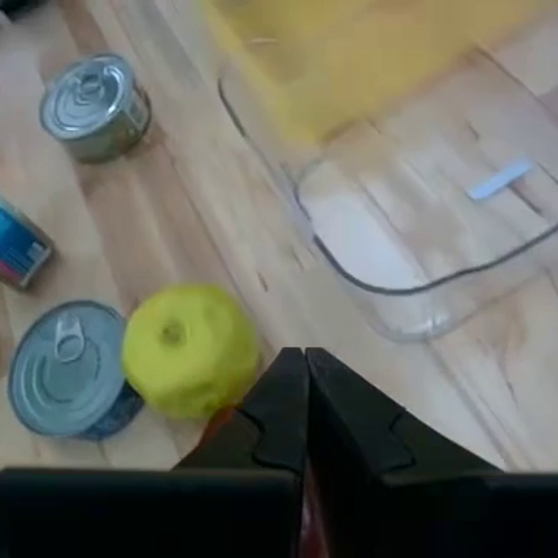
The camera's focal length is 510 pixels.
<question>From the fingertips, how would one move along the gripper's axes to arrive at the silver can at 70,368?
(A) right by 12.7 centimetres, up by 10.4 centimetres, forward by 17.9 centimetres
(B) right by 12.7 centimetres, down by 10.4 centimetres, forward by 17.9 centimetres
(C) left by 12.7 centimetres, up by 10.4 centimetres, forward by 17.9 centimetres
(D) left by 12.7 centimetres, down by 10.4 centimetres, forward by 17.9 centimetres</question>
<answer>(D) left by 12.7 centimetres, down by 10.4 centimetres, forward by 17.9 centimetres</answer>
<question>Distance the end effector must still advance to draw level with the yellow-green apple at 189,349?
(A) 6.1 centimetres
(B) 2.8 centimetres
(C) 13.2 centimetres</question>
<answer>(C) 13.2 centimetres</answer>
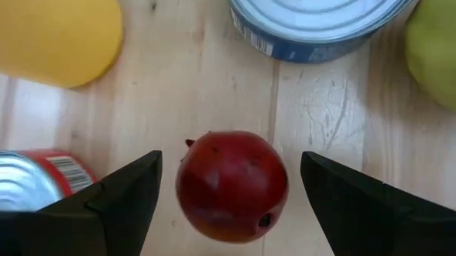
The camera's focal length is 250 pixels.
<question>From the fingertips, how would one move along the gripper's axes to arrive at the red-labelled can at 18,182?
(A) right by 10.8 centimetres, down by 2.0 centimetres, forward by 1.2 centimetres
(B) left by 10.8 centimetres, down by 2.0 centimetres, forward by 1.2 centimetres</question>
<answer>(B) left by 10.8 centimetres, down by 2.0 centimetres, forward by 1.2 centimetres</answer>
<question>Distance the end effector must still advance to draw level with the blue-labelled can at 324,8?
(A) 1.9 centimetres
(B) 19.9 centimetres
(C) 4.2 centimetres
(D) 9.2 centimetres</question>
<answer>(A) 1.9 centimetres</answer>
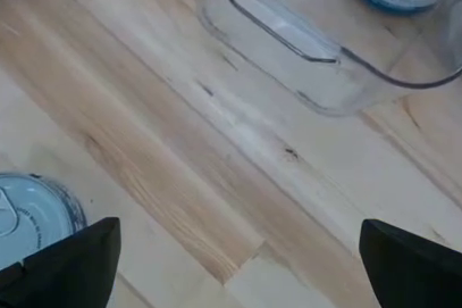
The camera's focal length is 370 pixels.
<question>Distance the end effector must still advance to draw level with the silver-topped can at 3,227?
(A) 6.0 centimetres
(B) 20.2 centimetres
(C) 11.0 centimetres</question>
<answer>(C) 11.0 centimetres</answer>
